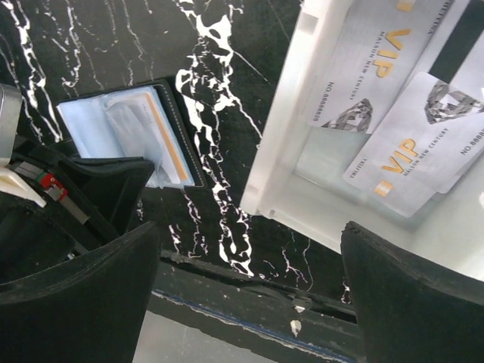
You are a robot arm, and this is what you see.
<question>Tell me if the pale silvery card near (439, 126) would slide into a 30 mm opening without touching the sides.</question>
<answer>No.</answer>
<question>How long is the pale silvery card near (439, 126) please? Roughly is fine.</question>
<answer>About 87 mm.</answer>
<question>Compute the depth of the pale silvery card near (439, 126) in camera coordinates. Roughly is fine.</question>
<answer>About 187 mm.</answer>
